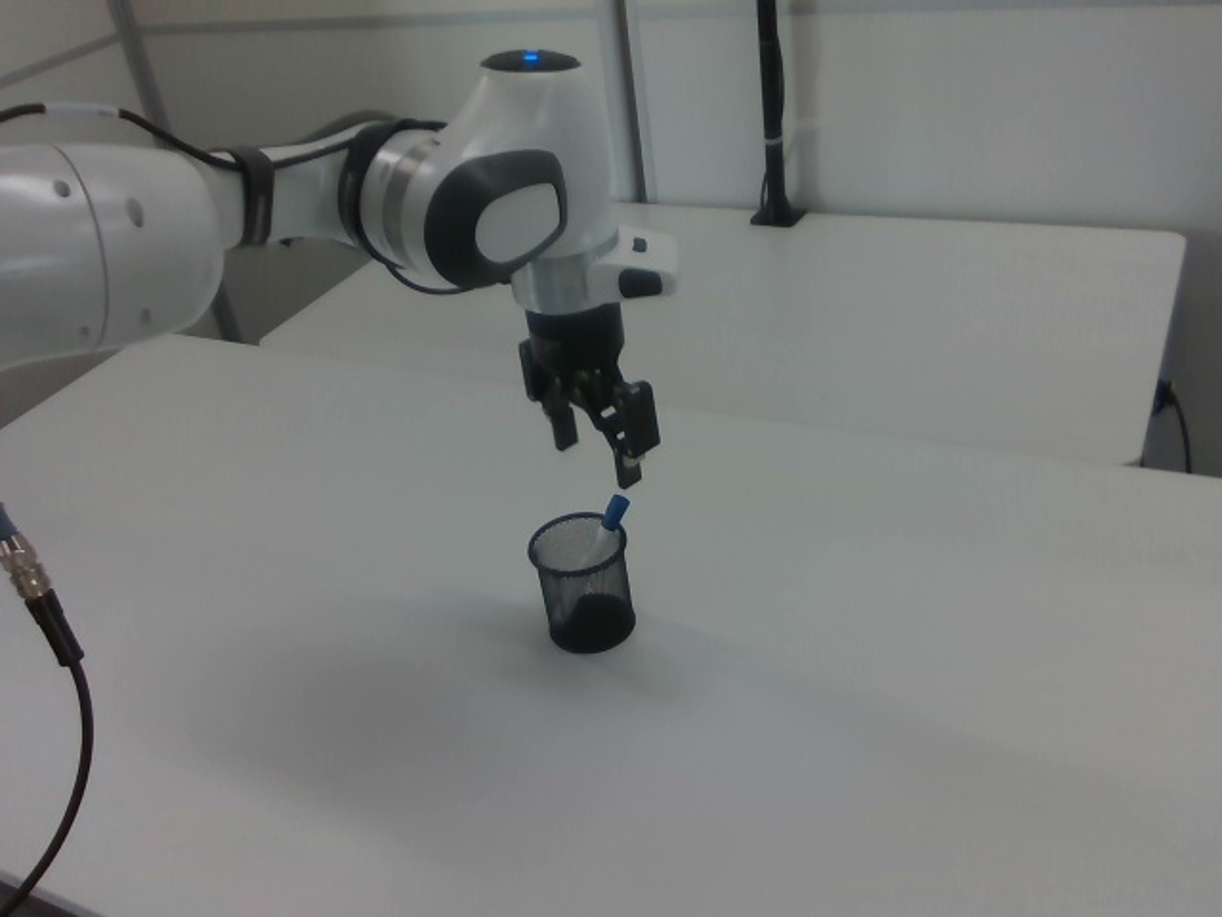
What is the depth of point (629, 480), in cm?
95.2
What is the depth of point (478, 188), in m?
0.74
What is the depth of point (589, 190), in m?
0.81
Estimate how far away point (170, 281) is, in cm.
60.6
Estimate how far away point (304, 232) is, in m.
0.81
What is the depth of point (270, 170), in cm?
76.0
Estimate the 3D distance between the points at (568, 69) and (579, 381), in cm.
25.0
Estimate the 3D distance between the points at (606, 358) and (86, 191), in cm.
41.4
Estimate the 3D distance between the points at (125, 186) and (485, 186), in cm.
22.8
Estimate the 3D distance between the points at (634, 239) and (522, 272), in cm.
8.9
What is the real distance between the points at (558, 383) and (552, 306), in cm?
9.7
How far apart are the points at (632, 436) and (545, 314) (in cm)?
11.6
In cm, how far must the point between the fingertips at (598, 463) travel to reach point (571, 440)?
4.0
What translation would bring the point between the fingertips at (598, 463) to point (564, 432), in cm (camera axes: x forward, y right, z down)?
1.5, -3.0, -2.7
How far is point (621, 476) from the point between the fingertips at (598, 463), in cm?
4.9
